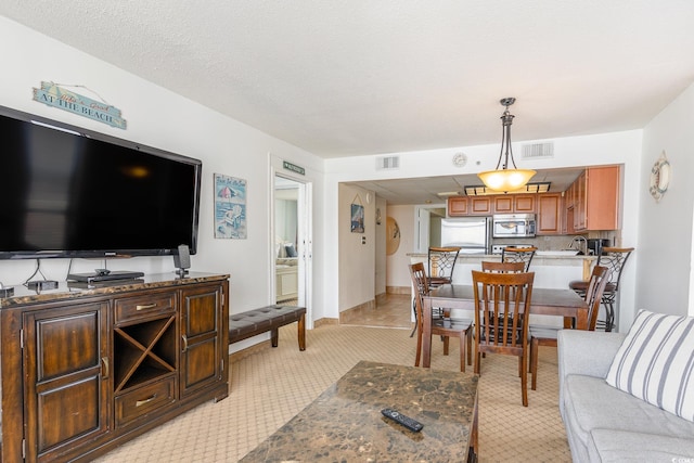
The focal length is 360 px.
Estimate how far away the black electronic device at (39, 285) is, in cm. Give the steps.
Edge pixels: (24, 284), (58, 284)
Physical size parallel to the image plane: about 17.8 cm
Size in the image = 58 - 24 = 34 px
Depth = focal length * physical size / size in the image = 360 * 17.8 / 34 = 188.5 cm
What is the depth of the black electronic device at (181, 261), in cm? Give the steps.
Edge pixels: (180, 244), (183, 277)
Physical size parallel to the image plane: about 23.1 cm
Size in the image = sqrt((183 - 180)^2 + (277 - 244)^2) = 33 px
Depth = focal length * physical size / size in the image = 360 * 23.1 / 33 = 252.0 cm
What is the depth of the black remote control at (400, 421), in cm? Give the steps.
Edge pixels: (382, 409), (422, 430)
Physical size parallel to the image plane: about 17.0 cm
Size in the image = sqrt((422 - 382)^2 + (430 - 409)^2) = 45 px
Depth = focal length * physical size / size in the image = 360 * 17.0 / 45 = 136.0 cm
